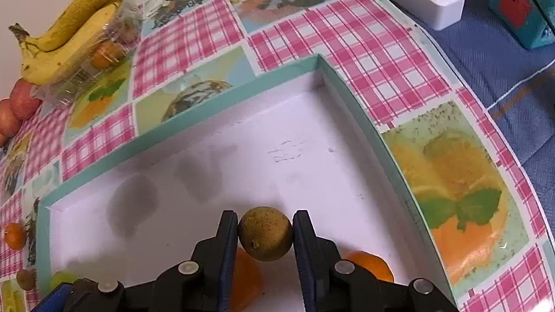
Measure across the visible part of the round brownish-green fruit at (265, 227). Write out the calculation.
Actual size: about 2.5 cm
Opposite edges: (265, 206), (265, 261)
Size in pixels = 261 - 206 = 55 px
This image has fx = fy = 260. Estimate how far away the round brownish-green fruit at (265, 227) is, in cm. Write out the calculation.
Depth = focal length * actual size / size in pixels = 260 * 2.5 / 55 = 11.8 cm
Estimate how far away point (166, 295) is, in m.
0.063
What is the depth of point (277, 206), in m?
0.154
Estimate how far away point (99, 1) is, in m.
0.248
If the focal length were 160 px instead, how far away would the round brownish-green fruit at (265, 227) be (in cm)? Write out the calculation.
Depth = focal length * actual size / size in pixels = 160 * 2.5 / 55 = 7.3 cm
